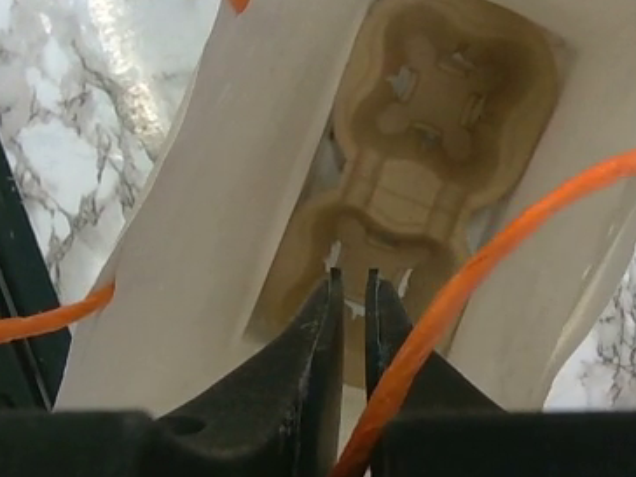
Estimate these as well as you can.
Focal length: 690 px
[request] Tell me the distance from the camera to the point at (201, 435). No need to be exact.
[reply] 7 centimetres
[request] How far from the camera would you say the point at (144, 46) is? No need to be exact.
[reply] 41 centimetres
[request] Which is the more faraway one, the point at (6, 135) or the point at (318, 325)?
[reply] the point at (6, 135)
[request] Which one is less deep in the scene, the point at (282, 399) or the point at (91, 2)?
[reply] the point at (282, 399)
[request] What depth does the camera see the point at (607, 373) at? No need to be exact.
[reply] 42 centimetres
